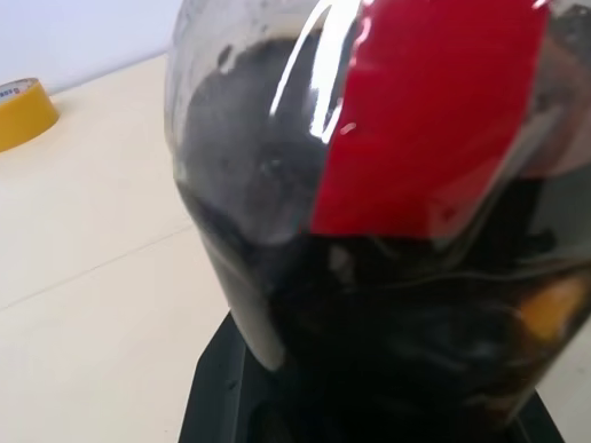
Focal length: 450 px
[INFO] estimated depth of point column 513, row 436: 0.062 meters.
[INFO] point column 15, row 321 distance from viewpoint: 0.218 meters.
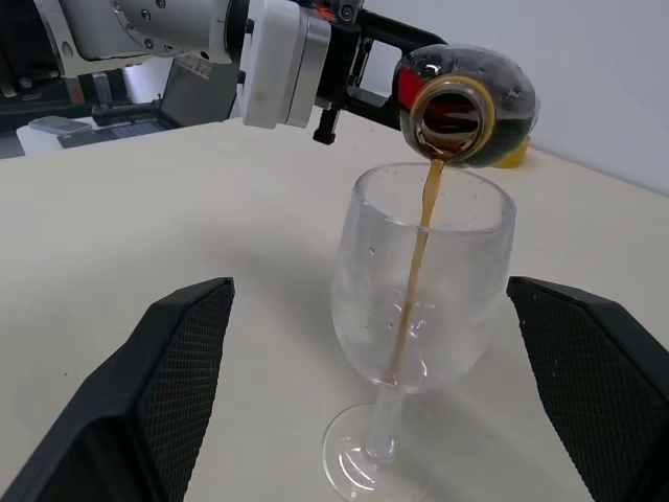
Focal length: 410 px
[INFO] estimated depth of point column 378, row 109: 0.211 meters.
[INFO] point column 235, row 37 distance from viewpoint: 0.215 meters.
